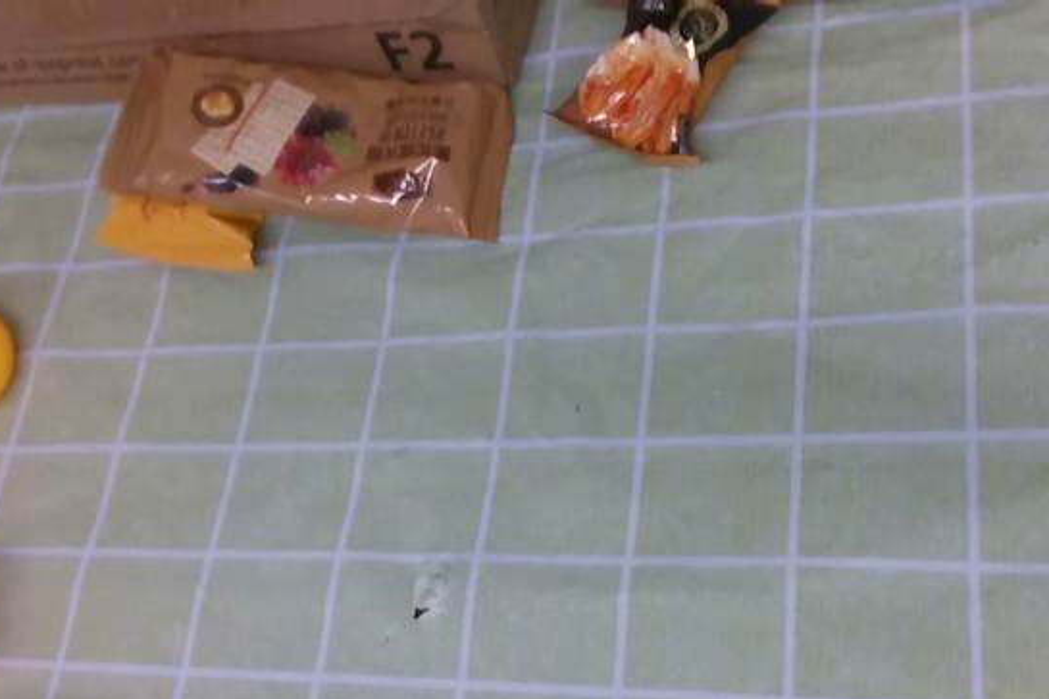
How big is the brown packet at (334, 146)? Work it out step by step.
Real span ≈ 14.5 cm
Edges: (118, 124), (507, 164)
Span in the image = √((507 - 118)² + (164 - 124)²) = 391 px
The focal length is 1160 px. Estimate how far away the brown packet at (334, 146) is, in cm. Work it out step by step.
Distance from the camera = focal length · real span / span in the image = 1160 · 14.5 / 391 = 43.0 cm
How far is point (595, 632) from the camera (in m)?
0.341
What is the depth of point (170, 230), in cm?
43.1
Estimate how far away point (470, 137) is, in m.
0.410
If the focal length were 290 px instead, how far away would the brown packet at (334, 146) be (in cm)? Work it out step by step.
Distance from the camera = focal length · real span / span in the image = 290 · 14.5 / 391 = 10.8 cm
